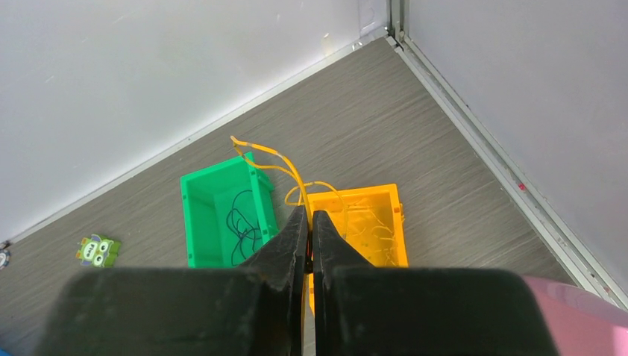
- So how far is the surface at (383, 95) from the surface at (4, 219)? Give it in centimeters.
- 73.0 cm.
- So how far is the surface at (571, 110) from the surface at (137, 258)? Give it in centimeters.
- 65.1 cm.
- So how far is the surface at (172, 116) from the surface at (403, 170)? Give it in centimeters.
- 40.7 cm.
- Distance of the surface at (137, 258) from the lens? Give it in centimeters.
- 55.4 cm.
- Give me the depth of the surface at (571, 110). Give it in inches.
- 13.2 in.
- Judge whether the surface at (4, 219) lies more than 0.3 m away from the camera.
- Yes.
